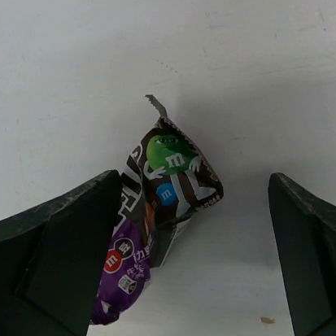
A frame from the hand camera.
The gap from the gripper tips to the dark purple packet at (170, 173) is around 1.8 centimetres.
